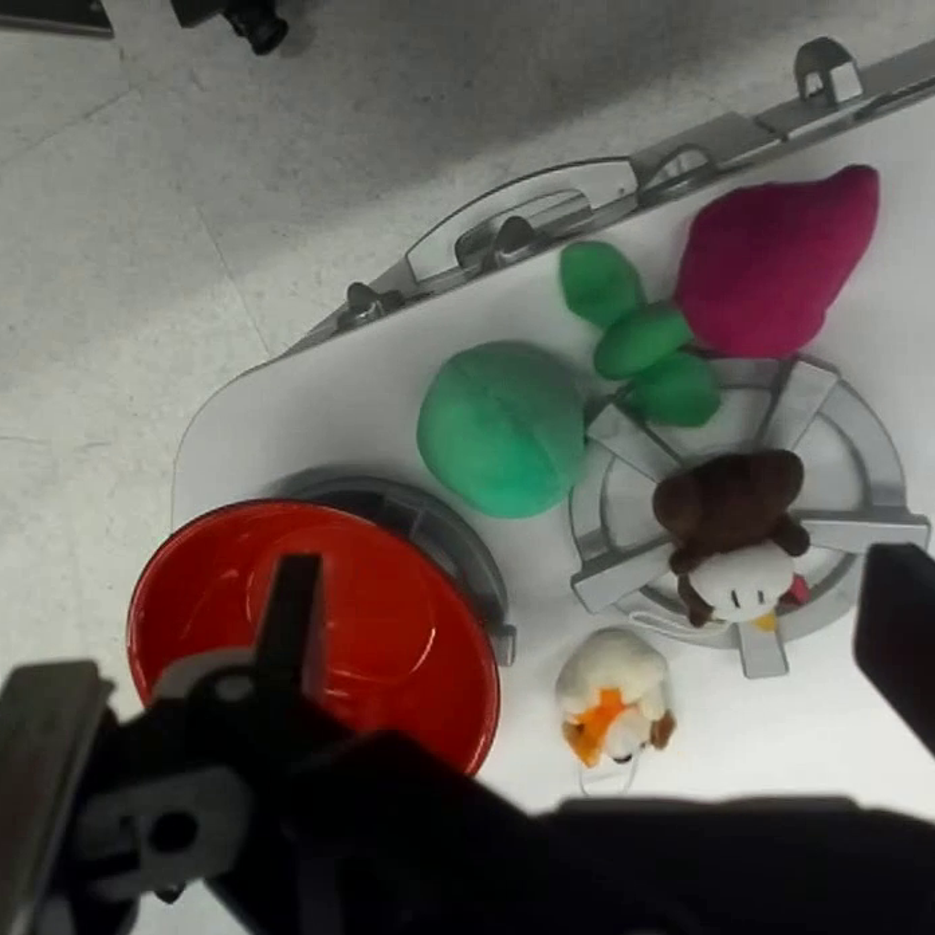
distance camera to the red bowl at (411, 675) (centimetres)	46
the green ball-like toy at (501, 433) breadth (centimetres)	7
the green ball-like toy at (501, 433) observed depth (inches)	15
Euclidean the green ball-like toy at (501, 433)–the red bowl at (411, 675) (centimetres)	14
